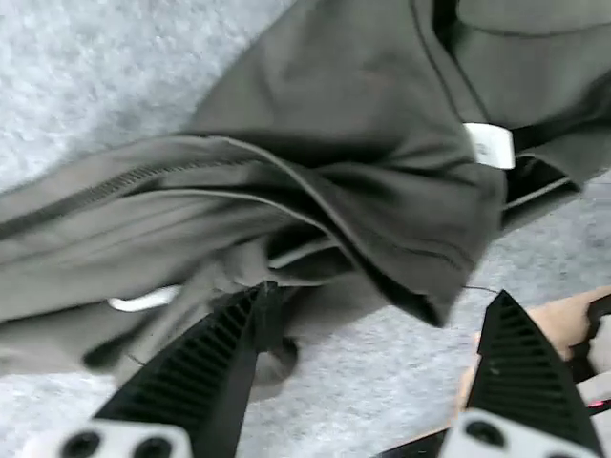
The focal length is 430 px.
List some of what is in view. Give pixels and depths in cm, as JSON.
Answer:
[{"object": "small white label", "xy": [489, 145], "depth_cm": 16.9}]

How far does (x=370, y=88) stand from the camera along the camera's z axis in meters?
0.165

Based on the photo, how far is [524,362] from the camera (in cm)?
9.0

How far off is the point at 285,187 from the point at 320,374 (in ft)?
0.378

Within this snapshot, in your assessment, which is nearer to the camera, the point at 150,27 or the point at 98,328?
the point at 150,27

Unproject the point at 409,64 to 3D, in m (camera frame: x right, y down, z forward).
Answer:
(0.043, -0.059, 0.161)

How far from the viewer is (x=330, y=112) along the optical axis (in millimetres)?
169

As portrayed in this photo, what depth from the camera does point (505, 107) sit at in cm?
16.6

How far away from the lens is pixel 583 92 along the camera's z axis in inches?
6.35

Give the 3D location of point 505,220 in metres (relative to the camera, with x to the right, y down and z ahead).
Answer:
(0.089, -0.001, 0.183)

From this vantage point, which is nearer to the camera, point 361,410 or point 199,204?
point 199,204

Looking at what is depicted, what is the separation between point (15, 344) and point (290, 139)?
0.585ft

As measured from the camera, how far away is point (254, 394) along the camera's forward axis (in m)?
0.241

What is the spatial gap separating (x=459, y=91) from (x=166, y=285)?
5.95 inches

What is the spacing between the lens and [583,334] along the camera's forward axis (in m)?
0.216

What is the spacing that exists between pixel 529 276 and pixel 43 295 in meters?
0.231

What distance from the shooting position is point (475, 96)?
0.166m

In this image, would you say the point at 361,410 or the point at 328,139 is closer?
the point at 328,139
